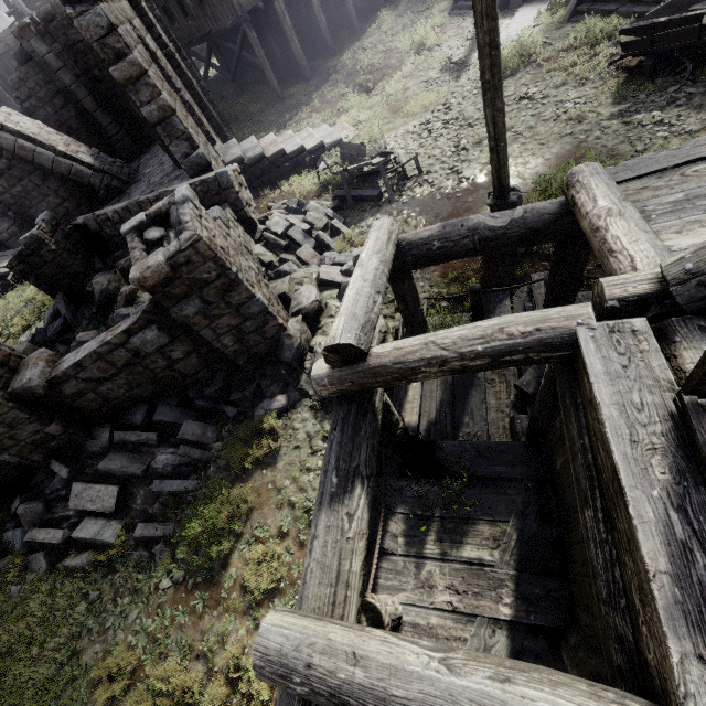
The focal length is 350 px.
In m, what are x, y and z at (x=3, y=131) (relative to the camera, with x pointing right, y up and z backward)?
(-13.95, 8.84, -14.10)

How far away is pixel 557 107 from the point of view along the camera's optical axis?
31.7 feet

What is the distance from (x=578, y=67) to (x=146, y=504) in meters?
15.4

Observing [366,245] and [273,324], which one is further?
[273,324]

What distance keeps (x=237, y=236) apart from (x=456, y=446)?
7.25 m

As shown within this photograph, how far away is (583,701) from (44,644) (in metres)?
7.46

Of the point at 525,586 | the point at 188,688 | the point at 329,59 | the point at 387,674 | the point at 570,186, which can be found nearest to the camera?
the point at 387,674

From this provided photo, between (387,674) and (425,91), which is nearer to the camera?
(387,674)

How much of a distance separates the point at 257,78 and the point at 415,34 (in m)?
12.7

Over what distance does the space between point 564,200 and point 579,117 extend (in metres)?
7.31

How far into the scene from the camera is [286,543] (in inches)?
217

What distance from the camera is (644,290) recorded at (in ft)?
7.43

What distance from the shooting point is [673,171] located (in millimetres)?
3314

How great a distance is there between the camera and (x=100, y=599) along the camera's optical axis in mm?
5805

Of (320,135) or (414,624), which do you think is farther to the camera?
(320,135)

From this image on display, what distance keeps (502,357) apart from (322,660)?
232 centimetres

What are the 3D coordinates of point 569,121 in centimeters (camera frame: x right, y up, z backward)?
(557, 594, -907)

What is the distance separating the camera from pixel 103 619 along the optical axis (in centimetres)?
560

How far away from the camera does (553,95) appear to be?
10.1m

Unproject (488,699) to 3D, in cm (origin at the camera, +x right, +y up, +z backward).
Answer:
(64, -163, -166)

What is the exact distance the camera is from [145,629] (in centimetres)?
530

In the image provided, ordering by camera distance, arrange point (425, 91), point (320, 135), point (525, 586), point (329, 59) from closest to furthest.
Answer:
point (525, 586)
point (425, 91)
point (320, 135)
point (329, 59)

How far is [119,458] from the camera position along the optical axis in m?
6.88
